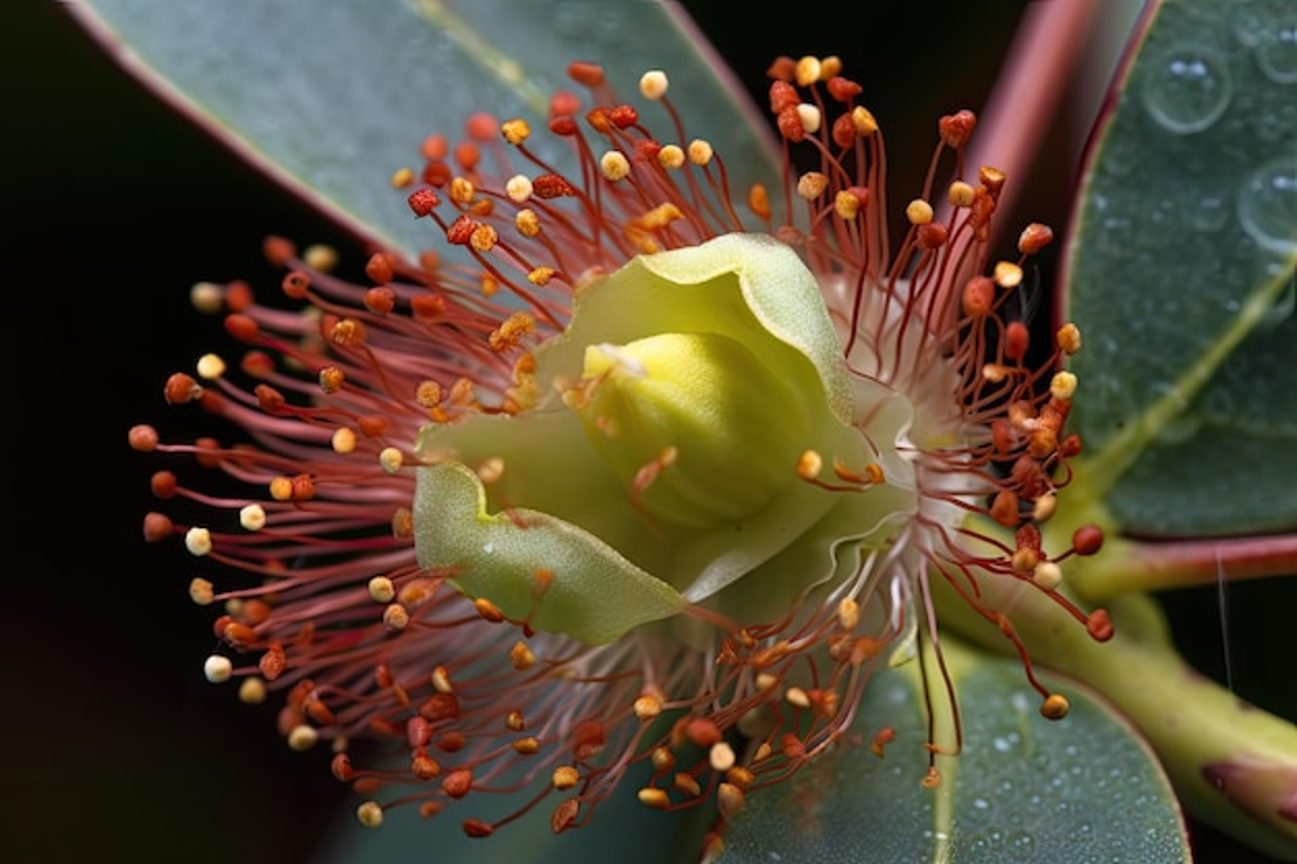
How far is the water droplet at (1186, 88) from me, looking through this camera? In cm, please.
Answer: 10.2 centimetres
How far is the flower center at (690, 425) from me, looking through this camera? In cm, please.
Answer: 9.4 centimetres
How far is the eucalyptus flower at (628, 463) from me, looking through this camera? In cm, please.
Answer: 9.5 centimetres
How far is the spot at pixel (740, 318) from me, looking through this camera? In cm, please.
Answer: 9.4 centimetres
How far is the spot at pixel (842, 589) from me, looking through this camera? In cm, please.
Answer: 9.8 centimetres
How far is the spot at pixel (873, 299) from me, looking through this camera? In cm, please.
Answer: 10.3 centimetres
